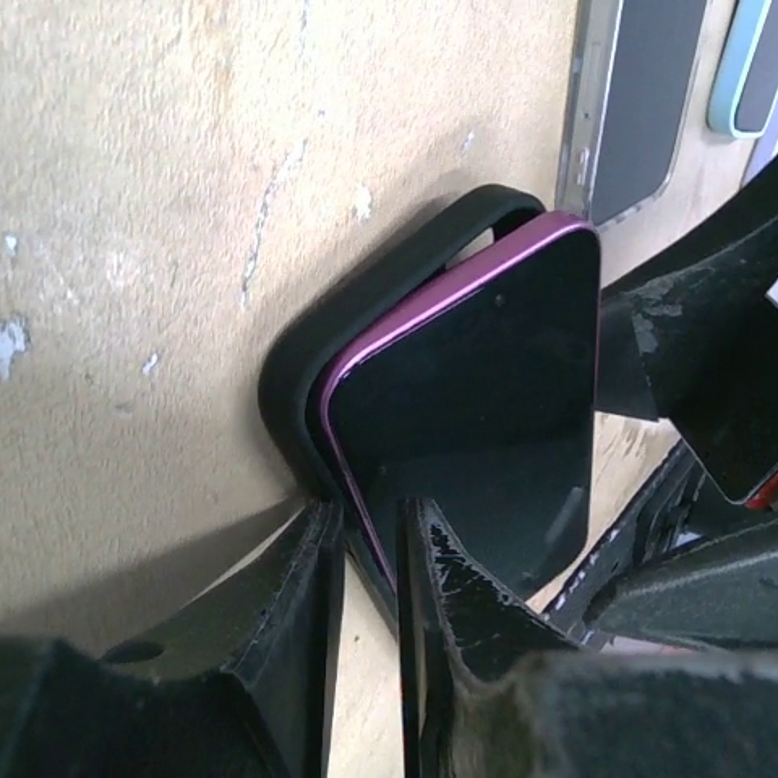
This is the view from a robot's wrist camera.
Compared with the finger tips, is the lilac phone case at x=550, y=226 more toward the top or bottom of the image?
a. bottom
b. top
b
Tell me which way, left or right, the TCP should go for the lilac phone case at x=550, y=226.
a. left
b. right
b
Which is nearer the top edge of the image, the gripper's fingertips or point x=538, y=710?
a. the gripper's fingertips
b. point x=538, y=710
a
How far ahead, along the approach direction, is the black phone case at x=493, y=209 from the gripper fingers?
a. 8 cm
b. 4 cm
b
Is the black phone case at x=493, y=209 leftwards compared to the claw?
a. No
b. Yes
a
